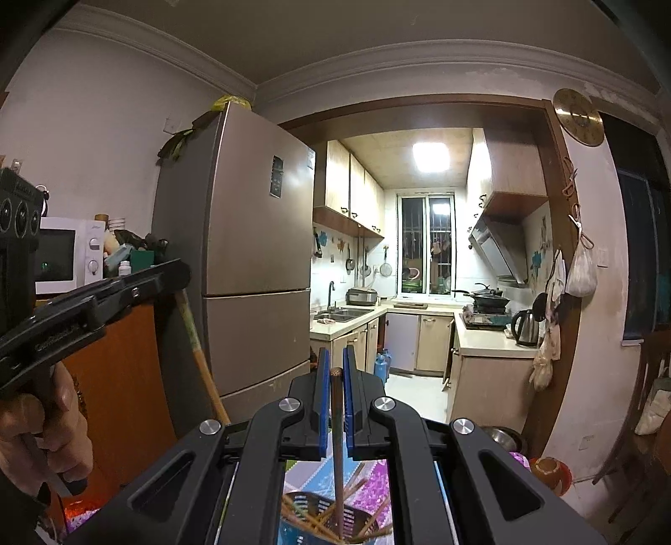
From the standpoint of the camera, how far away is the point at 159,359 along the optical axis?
98.0 cm

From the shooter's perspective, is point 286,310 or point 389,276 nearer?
point 286,310

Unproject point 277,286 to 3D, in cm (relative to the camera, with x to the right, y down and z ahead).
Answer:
(-22.4, 0.3, 101.3)

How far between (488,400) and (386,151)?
221.7cm

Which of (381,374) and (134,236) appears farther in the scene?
(381,374)

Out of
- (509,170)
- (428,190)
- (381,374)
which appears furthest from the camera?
(428,190)

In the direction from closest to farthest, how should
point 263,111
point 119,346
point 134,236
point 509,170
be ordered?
point 119,346
point 134,236
point 509,170
point 263,111

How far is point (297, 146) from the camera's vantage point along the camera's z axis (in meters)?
1.051

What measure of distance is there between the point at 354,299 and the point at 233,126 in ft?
8.362

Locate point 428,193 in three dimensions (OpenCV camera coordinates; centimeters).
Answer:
(126.4, -124.2, 315.8)

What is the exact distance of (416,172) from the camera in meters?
2.658

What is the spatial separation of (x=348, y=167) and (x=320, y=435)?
7.858ft

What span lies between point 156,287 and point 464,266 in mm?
3361

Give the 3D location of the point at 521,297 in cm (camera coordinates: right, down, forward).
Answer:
(148.0, 9.1, 166.0)

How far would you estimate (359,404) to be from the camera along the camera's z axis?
0.082m

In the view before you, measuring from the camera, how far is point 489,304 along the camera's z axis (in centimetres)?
173.3

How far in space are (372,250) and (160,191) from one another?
278.1 cm

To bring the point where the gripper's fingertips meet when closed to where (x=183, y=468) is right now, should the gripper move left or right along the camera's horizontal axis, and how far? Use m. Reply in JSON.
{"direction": "left", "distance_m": 0.043}

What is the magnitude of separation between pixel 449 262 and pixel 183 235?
10.297ft

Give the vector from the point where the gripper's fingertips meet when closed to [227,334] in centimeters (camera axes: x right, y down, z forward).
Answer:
(-35.9, 12.7, 67.5)

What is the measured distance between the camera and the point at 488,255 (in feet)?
7.275

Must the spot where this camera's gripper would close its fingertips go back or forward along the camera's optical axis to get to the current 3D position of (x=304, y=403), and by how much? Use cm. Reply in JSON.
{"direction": "back", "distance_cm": 4.4}

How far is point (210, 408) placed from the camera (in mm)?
774

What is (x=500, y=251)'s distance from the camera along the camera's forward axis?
1.658m

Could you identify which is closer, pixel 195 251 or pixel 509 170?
pixel 195 251

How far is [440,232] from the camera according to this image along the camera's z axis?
3.197m

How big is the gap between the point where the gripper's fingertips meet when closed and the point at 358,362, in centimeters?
206.4
